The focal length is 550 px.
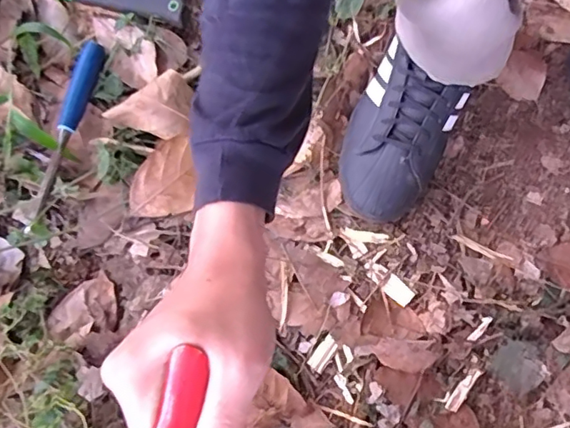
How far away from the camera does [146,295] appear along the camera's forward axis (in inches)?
22.25

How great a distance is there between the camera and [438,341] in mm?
536

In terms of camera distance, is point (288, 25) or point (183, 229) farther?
point (183, 229)

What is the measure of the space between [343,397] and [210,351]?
1.068 feet

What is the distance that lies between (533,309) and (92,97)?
0.519 meters

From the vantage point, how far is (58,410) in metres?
0.478

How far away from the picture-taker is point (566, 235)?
56.5 cm

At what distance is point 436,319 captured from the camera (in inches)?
21.07

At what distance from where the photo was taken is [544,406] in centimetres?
53.0

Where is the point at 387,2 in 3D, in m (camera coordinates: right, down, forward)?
(0.117, -0.238, 0.627)

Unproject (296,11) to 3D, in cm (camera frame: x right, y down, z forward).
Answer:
(0.7, -11.7, 32.2)

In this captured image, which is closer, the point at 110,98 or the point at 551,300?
the point at 551,300

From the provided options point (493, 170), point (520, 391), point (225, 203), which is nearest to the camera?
point (225, 203)

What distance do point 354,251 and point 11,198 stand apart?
1.214 feet

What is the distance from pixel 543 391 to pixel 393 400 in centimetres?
14.8

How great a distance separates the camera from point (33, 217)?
56.2 cm

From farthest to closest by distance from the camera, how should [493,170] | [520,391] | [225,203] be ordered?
[493,170] > [520,391] > [225,203]

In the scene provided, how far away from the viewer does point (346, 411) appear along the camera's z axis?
0.537 m

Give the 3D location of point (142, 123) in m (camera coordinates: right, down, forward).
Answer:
(-0.151, -0.095, 0.591)

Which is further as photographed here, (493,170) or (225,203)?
(493,170)

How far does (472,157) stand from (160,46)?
0.363 meters

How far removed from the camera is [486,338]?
0.539 meters

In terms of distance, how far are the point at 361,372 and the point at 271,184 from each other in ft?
0.952
